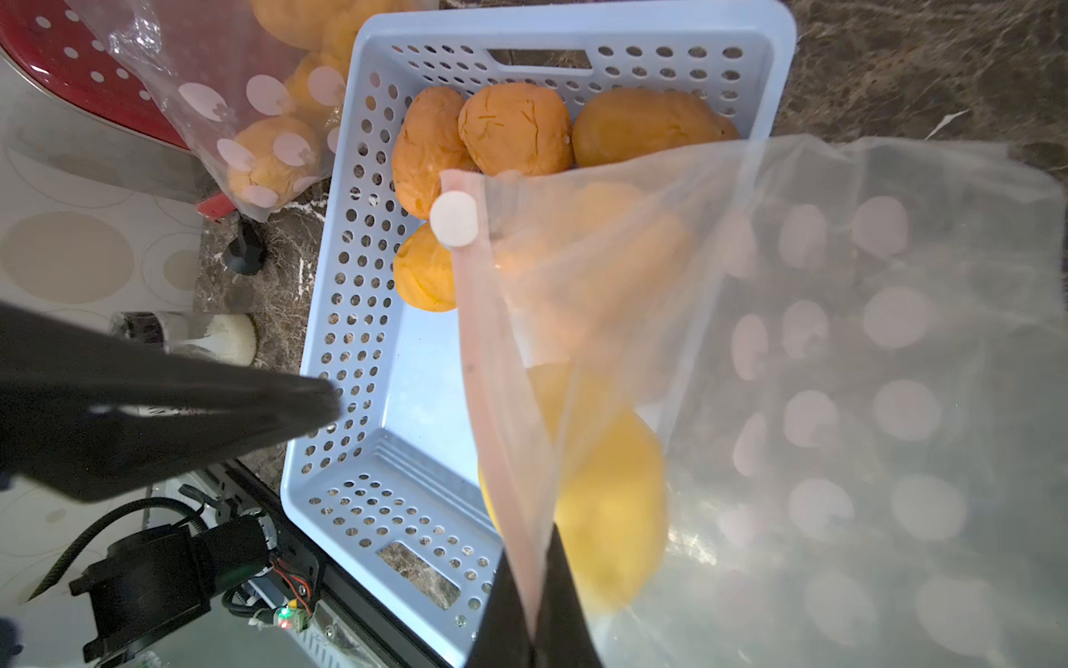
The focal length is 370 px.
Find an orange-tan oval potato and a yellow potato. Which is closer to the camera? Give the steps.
Orange-tan oval potato: pixel (632, 121), depth ~ 19.0 cm
Yellow potato: pixel (420, 263), depth ~ 25.6 cm
Comparison: 19.0 < 25.6
Closer to the camera: orange-tan oval potato
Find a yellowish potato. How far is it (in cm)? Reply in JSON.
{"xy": [295, 29], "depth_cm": 25.6}
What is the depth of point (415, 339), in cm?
33.7
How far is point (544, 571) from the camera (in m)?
0.075
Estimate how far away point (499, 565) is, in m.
0.079
